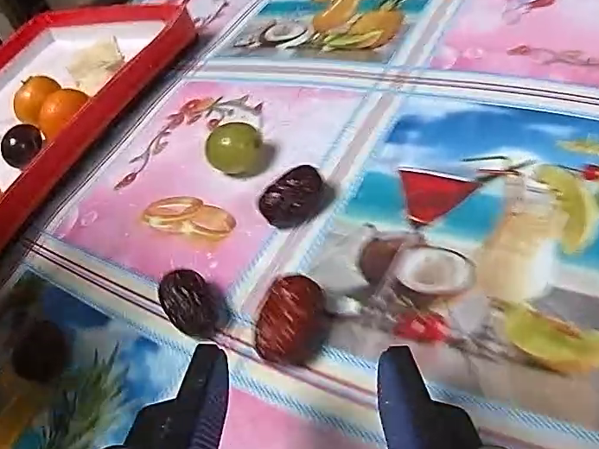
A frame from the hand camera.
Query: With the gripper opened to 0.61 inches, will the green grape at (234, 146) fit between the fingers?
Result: Nope.
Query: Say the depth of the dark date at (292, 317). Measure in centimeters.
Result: 16.2 centimeters, roughly.
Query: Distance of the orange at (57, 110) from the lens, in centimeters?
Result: Maybe 28.0 centimeters.
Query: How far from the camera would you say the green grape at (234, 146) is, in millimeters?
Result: The camera is 229 millimeters from the green grape at (234, 146).
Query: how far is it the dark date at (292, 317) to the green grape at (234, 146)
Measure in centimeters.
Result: Looks like 9.5 centimeters.
